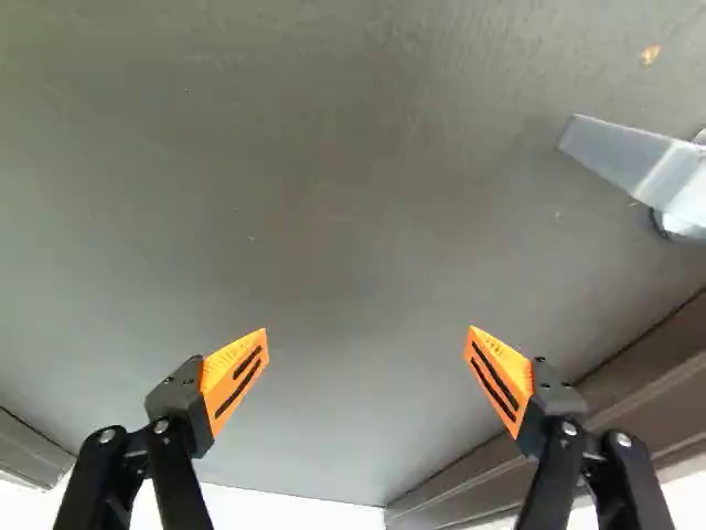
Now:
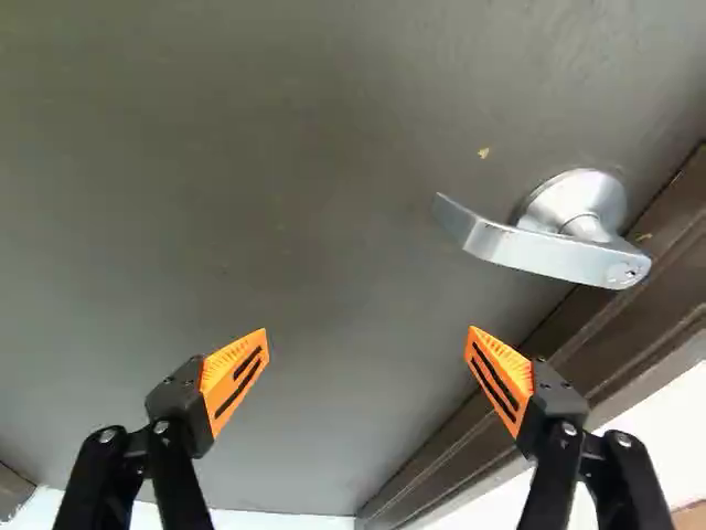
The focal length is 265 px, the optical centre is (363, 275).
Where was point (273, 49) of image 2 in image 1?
out of view
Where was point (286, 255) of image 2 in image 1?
[326, 217]
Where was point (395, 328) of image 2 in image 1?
[457, 318]
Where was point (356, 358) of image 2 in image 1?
[403, 351]
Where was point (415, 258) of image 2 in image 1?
[503, 224]
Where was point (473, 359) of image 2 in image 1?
on the gripper
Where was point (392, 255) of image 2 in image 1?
[471, 219]
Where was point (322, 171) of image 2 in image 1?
[387, 82]
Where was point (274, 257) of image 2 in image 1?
[310, 220]
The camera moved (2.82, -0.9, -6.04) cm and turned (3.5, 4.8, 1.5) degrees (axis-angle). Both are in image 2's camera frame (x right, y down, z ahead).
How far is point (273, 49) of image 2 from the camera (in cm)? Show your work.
Same point in image 1: out of view, so can't triangulate
Estimated depth: about 15.2 cm
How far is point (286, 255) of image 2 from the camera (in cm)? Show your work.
Same point in image 1: (326, 217)
Lens distortion: small
With the camera's turn undone = (326, 217) rotated by (-3.5, -4.8, -1.5) degrees = (302, 234)
Disparity in y = 234 - 255 = -21 px
Pixels from centre = 234 - 275 = -41 px
Depth = (focal length * move down - pixels from centre * move ahead) / disparity = (265 * (-0.9) - (-41) * (-6.04)) / (-21) = (-238.5 - 247.64) / (-21) = -486.14 / (-21) = 23.1 cm
